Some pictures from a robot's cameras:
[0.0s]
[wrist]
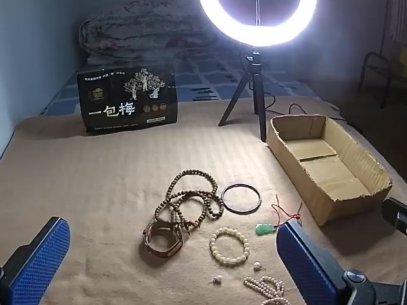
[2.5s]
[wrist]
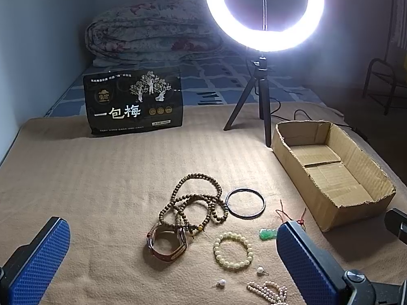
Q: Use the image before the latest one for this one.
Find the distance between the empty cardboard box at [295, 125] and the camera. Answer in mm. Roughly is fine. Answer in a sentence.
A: The empty cardboard box at [295, 125] sits 516 millimetres from the camera.
